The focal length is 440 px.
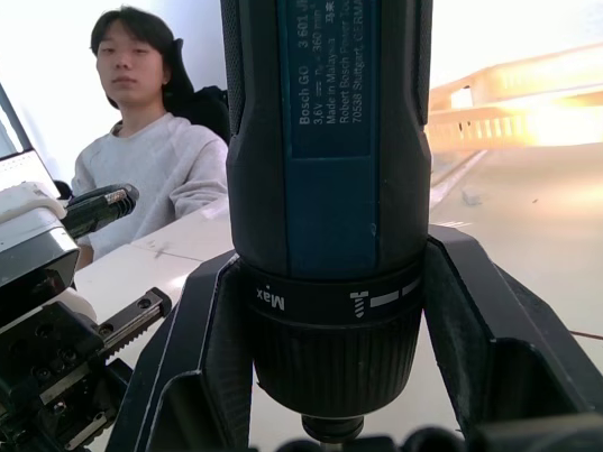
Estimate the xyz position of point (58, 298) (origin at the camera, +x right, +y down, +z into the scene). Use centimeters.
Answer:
(-9.5, 2.9, 16.7)

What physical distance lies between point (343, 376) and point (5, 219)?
105mm

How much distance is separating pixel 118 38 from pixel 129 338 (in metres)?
0.91

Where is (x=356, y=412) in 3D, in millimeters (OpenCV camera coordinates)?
(11, 38, 88)

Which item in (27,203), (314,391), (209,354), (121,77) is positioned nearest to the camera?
(209,354)

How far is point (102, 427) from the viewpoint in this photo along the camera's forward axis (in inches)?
6.37

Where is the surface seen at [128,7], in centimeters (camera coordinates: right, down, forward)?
(-37.3, -47.2, 92.6)

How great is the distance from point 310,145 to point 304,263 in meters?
0.02

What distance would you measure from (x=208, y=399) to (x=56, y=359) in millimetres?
117

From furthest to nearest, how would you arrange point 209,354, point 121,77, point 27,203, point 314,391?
point 121,77 → point 27,203 → point 314,391 → point 209,354

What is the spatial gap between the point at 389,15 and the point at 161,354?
0.195ft

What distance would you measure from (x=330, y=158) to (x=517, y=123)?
15.32 inches

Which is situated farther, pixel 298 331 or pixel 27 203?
pixel 27 203

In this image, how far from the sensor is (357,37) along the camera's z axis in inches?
2.45

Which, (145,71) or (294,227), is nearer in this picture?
(294,227)

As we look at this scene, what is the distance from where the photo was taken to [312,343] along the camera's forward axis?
0.08m

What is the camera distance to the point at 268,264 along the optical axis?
0.250 feet

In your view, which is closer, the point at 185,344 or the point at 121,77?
the point at 185,344

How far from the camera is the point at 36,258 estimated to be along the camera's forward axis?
123mm

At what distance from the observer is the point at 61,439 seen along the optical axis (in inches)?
5.65

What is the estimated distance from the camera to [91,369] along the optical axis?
0.518ft

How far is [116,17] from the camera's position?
906 mm

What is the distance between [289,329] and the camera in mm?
79
